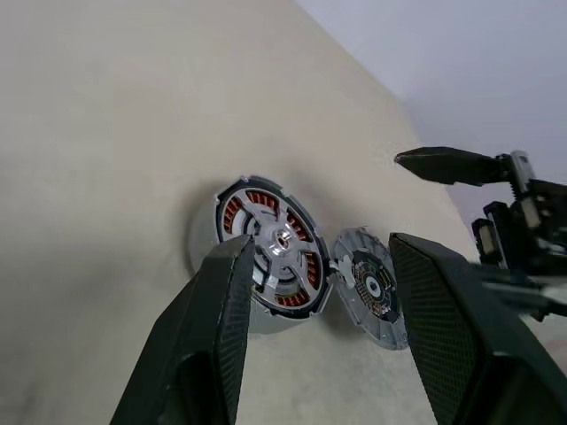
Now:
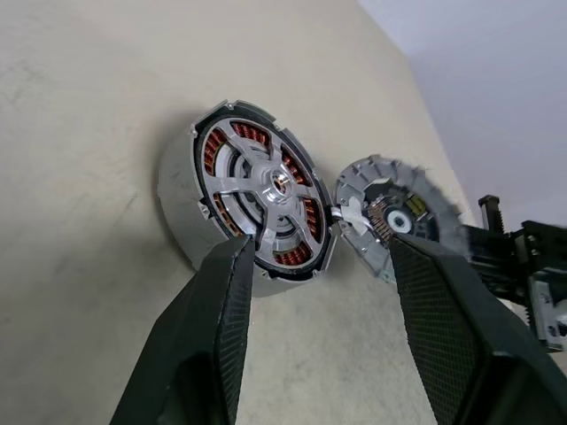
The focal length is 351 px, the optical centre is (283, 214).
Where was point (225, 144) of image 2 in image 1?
[240, 209]
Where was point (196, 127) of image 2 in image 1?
[218, 197]
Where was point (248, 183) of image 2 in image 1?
[257, 239]
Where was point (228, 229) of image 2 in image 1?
hidden
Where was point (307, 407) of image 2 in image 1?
out of view
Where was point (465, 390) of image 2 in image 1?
on the gripper
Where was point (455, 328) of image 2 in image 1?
on the gripper
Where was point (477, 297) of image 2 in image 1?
on the gripper
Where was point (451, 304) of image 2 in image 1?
on the gripper
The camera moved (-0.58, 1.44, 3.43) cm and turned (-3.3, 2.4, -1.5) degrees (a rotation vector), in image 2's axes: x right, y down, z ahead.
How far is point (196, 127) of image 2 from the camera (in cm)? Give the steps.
Match in image 1: (218, 197)
Lens distortion: small
Without the rotation = (218, 197) rotated by (3.3, -2.4, 1.5) degrees = (203, 175)
Disparity in y = 175 − 127 = 48 px
Pixels from centre = 175 − 214 = -39 px
Depth = (focal length × move down − pixels from centre × move ahead) ÷ disparity = (351 × 1.44 − (-39) × 3.43) ÷ 48 = (505.44 − (-133.77)) ÷ 48 = 639.21 ÷ 48 = 13.3 cm
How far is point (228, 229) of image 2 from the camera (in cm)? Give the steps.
Match in image 1: hidden, so can't triangulate
Depth ≈ 13.0 cm
